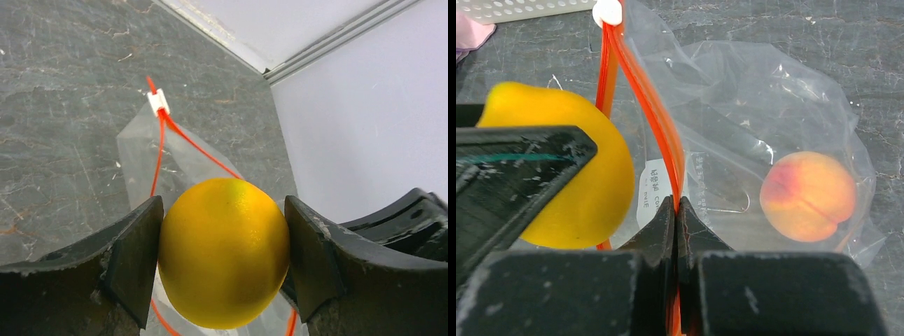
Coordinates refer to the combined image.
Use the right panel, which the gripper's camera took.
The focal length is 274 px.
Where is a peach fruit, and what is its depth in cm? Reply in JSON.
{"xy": [808, 197], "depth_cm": 29.6}
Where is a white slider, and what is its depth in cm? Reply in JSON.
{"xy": [607, 12], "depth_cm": 14.5}
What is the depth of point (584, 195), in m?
0.109
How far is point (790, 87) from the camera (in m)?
0.313
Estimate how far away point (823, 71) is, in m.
0.309
